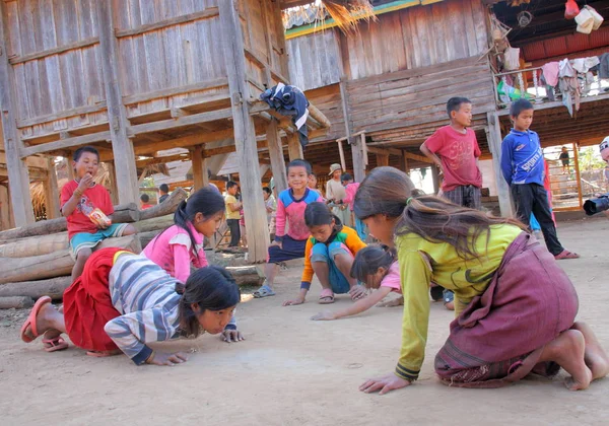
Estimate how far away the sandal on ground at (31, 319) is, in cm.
310.7
